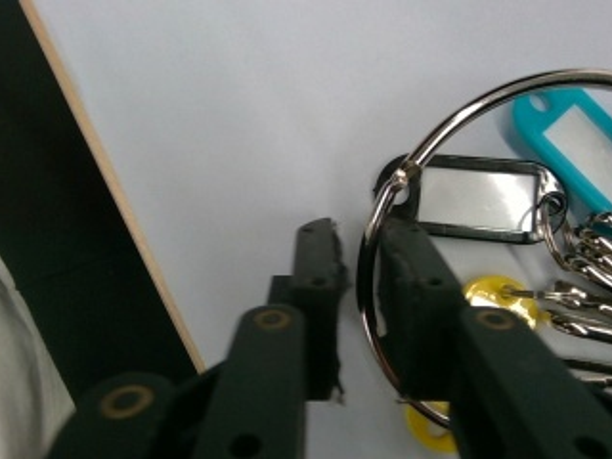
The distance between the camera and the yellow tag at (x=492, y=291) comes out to 4 in.
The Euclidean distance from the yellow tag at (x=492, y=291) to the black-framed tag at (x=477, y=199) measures 1 in.
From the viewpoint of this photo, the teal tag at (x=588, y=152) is 4 in away.
